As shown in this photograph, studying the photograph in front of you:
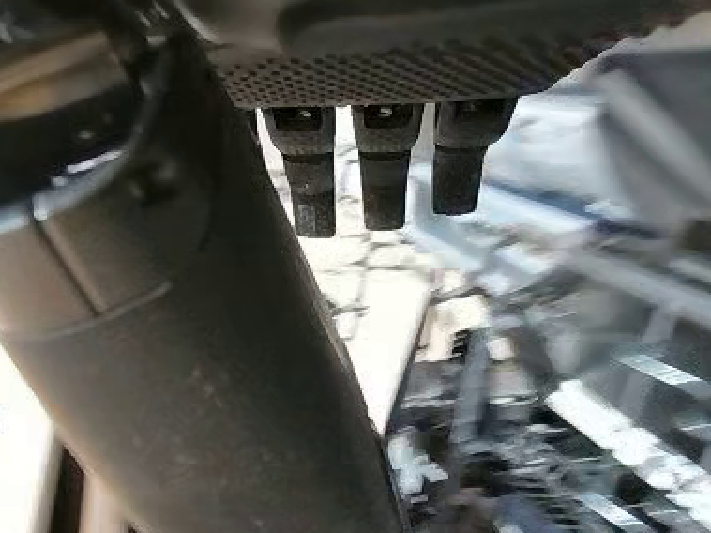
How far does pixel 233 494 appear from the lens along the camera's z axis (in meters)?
0.068

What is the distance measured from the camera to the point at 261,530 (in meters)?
0.072

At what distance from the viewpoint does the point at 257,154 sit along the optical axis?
0.064 metres

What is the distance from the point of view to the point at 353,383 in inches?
3.08

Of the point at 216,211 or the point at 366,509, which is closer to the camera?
the point at 216,211

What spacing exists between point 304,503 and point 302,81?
0.185 ft

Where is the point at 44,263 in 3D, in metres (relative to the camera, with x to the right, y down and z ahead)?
(-0.028, 0.000, 0.050)

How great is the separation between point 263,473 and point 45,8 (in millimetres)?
52

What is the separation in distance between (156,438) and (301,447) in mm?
18

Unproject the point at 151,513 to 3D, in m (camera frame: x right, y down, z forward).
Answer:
(-0.026, 0.031, 0.069)

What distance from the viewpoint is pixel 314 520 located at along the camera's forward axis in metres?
0.075

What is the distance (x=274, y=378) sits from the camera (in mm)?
64

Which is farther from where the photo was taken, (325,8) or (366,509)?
(366,509)

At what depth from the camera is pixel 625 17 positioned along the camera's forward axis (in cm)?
5.7

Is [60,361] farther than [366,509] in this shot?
No

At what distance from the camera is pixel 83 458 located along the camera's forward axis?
2.62 inches

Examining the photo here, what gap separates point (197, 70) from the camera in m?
0.054

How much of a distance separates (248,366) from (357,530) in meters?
0.037

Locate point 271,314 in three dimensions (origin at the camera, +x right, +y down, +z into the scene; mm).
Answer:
(-9, 5, 62)

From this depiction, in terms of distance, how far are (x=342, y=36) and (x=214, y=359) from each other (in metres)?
0.034

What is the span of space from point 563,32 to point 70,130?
0.047 metres
